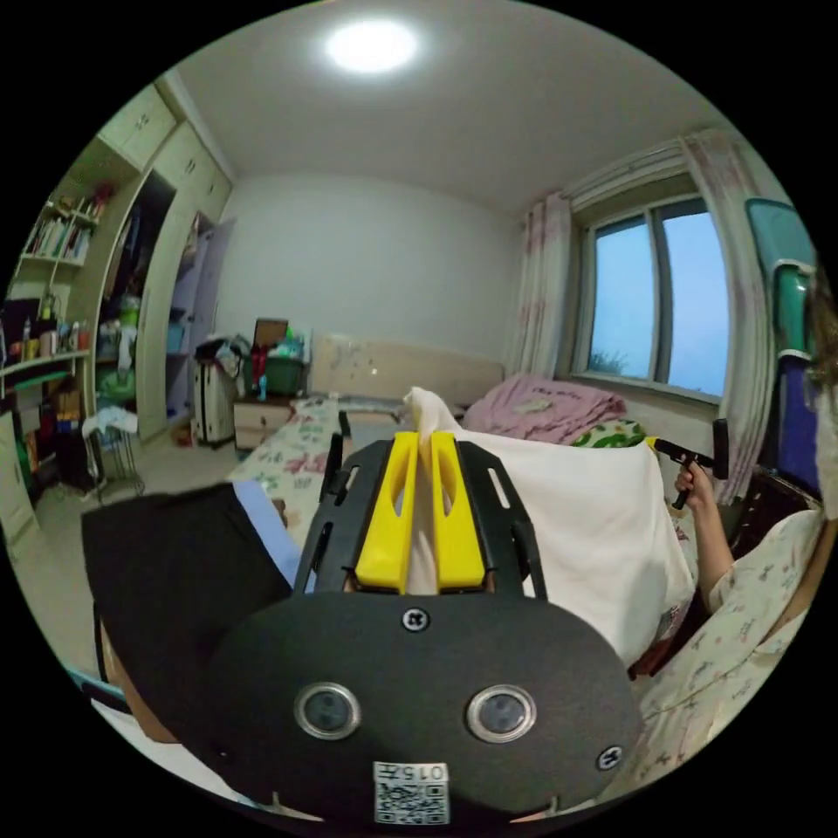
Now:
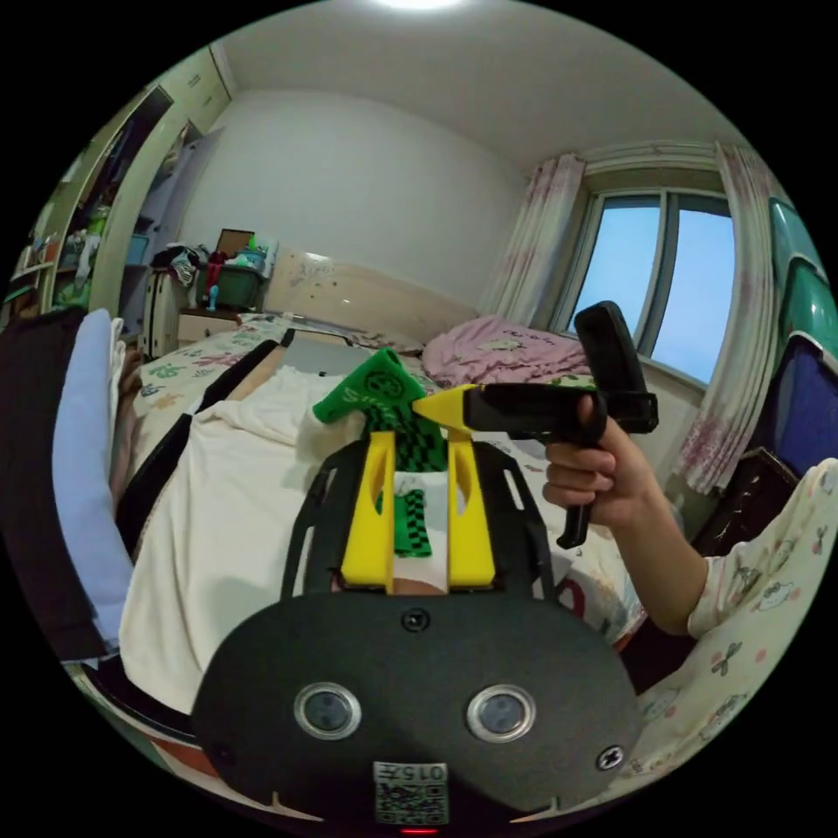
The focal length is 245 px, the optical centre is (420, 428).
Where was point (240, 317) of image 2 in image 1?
[292, 404]
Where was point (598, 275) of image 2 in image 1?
[605, 312]
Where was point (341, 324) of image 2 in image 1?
[383, 397]
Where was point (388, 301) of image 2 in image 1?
[420, 371]
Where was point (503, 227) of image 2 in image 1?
[510, 279]
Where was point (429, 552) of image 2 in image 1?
hidden
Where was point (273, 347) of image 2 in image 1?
[340, 439]
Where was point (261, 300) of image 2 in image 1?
[305, 383]
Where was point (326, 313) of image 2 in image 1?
[366, 390]
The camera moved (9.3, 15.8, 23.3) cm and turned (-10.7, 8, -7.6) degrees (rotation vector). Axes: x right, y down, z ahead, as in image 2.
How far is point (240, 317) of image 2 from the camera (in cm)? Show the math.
Match in image 1: (292, 404)
Lens distortion: too large to triangulate
Depth ≈ 153.9 cm
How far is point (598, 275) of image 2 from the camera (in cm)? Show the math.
Match in image 1: (605, 312)
Lens distortion: too large to triangulate
Depth ≈ 178.8 cm
